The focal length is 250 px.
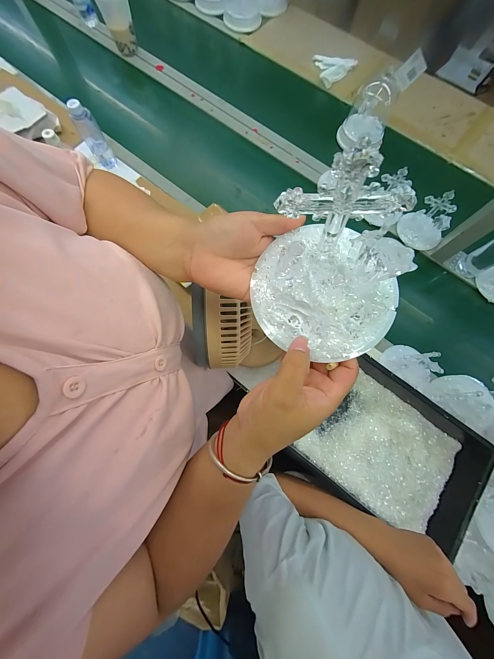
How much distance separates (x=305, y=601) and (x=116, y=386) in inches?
12.62

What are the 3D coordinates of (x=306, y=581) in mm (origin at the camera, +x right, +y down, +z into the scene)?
(70, 292, 315)

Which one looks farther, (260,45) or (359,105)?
(260,45)

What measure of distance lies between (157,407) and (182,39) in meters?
1.65

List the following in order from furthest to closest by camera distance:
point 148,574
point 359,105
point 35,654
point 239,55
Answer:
point 239,55, point 359,105, point 148,574, point 35,654

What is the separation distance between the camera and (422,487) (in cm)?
58.0

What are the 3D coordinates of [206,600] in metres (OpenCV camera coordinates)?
(-0.108, 0.737, 0.750)

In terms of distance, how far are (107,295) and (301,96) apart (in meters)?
1.31

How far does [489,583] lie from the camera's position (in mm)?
508

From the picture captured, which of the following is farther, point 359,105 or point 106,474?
point 359,105

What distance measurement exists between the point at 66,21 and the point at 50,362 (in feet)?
5.63

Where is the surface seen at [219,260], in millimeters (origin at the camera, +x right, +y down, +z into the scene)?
(-25, -64, 227)

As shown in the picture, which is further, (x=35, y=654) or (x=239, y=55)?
(x=239, y=55)

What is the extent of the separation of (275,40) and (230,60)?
0.672 ft

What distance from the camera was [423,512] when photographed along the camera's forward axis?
56.9 cm

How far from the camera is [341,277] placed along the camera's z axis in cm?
21.3

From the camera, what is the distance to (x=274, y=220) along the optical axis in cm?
22.8

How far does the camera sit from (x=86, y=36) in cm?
99.7

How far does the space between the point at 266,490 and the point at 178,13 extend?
176.9 centimetres

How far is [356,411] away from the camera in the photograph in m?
0.62

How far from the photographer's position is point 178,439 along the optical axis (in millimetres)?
247

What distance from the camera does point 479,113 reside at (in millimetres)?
848

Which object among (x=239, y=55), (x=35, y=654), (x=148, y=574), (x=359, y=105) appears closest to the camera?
(x=35, y=654)
